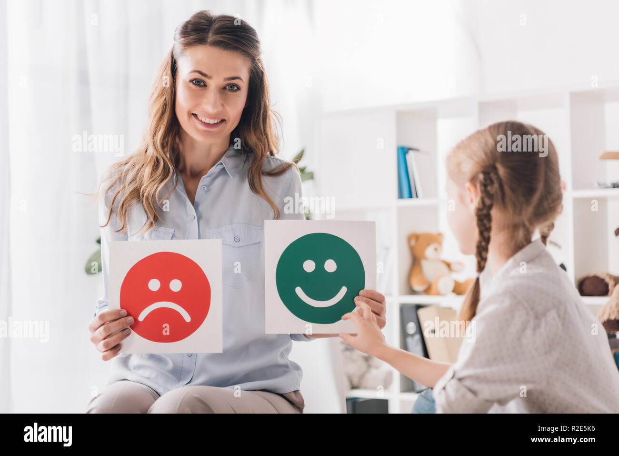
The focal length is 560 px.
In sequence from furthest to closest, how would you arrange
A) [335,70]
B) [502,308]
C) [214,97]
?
[335,70] → [214,97] → [502,308]

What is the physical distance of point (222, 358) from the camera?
113 centimetres

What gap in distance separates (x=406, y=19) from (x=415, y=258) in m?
1.13

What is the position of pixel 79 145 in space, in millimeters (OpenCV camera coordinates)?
(-755, -270, 1836)

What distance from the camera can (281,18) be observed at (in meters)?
2.68

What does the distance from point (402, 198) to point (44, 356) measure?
4.44 feet

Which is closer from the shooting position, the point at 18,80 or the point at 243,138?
the point at 243,138

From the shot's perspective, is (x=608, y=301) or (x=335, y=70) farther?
(x=335, y=70)

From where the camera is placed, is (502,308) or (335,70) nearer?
(502,308)

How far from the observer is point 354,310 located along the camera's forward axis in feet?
3.37

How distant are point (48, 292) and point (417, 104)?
145cm

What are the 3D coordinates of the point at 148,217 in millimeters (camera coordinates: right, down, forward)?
(-332, -23, 1157)

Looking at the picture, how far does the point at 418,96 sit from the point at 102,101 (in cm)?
135

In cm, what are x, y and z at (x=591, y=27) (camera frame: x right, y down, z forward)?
(108, -77, 215)

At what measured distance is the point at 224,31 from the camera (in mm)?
1134

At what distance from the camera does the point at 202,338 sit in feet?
3.32

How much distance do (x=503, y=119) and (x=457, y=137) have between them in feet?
1.03

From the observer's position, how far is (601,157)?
6.14 feet

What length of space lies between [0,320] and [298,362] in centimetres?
94

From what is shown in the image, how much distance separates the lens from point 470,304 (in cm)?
116

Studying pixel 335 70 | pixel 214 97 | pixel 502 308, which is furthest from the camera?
pixel 335 70

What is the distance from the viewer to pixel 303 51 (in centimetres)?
271

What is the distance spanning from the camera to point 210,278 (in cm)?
101
